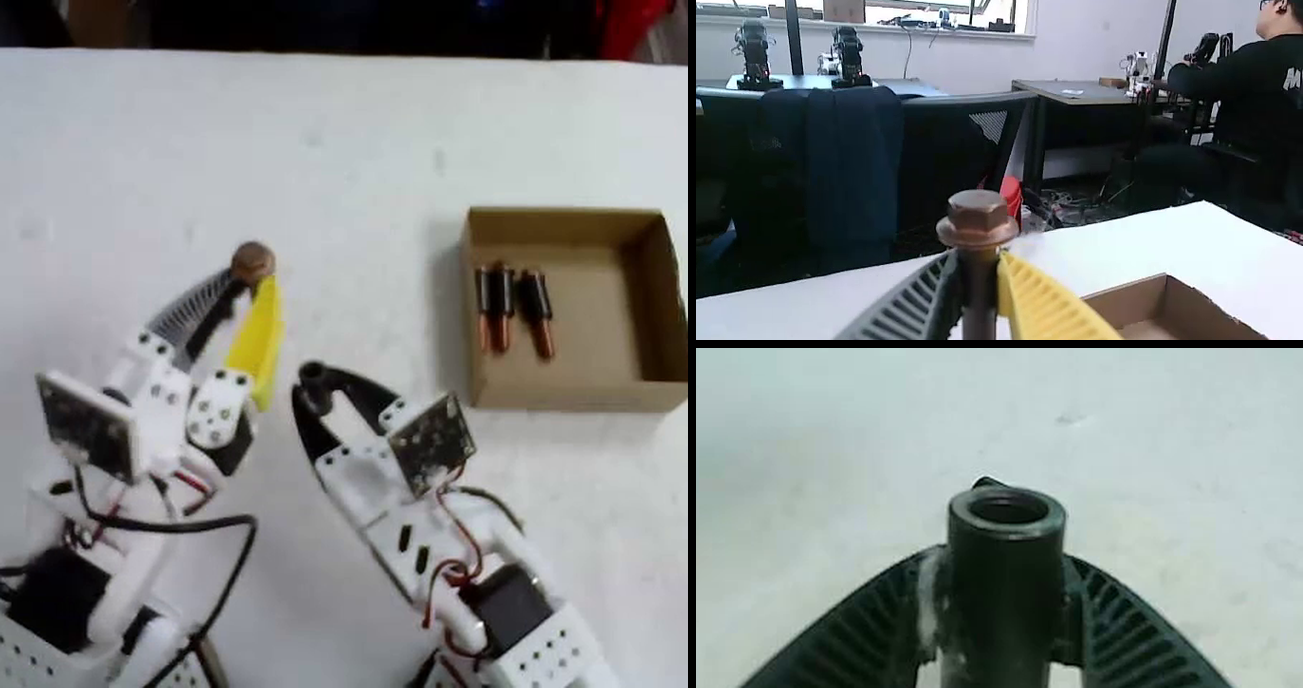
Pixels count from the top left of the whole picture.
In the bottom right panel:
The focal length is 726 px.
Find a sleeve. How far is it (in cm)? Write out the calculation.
Position in the image: (1005, 597)
Endpoints: (919, 599), (1063, 606)
Span in pixels = √((1063 - 919)² + (606 - 599)²) = 144 px
Physical span ≈ 2.5 cm
Depth = focal length · physical span / span in pixels = 726 · 2.5 / 144 = 12.6 cm
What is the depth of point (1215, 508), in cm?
30.5
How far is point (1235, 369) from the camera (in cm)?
39.1
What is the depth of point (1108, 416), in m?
0.354
